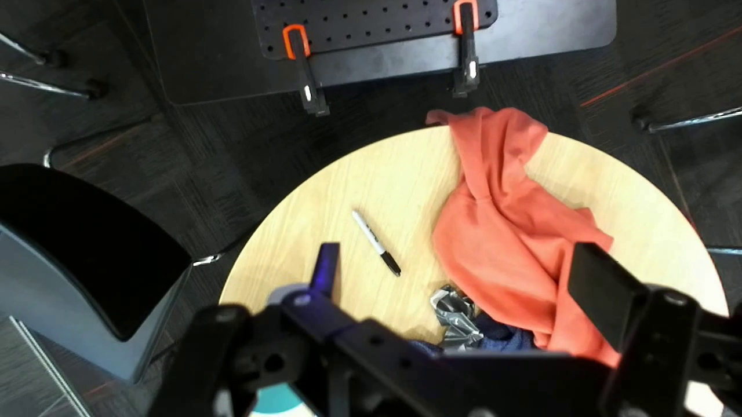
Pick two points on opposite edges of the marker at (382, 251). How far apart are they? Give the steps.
Physical span ≈ 13.6 cm
Opposite edges: (352, 211), (399, 274)
Apparent span = √((399 − 352)² + (274 − 211)²) = 79 px
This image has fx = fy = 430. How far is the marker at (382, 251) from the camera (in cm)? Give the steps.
Distance = focal length × physical span ÷ apparent span = 430 × 13.6 ÷ 79 = 74.0 cm
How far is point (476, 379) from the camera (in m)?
0.087
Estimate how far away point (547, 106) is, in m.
1.475
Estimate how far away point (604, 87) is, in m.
1.460
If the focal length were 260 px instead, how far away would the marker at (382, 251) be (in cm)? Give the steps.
Distance = focal length × physical span ÷ apparent span = 260 × 13.6 ÷ 79 = 44.8 cm
